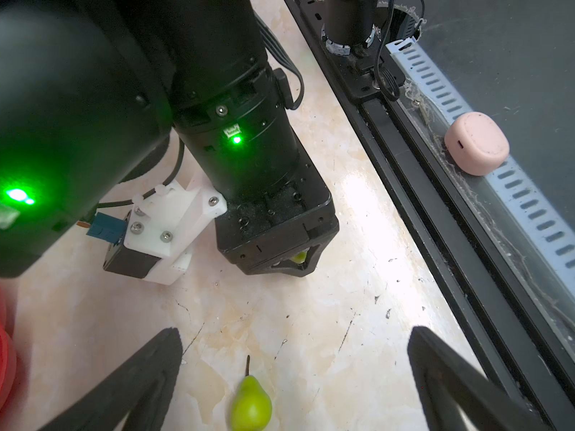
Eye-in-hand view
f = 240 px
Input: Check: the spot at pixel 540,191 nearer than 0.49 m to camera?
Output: Yes
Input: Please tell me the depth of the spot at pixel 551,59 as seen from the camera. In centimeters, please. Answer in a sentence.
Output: Along the camera's viewing axis, the spot at pixel 551,59 is 27.7 cm out.
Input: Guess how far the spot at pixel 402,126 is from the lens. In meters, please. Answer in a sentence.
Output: Looking through the camera, the spot at pixel 402,126 is about 0.271 m away.
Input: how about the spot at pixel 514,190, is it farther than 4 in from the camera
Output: Yes
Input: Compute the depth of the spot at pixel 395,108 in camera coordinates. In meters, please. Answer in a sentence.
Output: The depth of the spot at pixel 395,108 is 0.279 m.
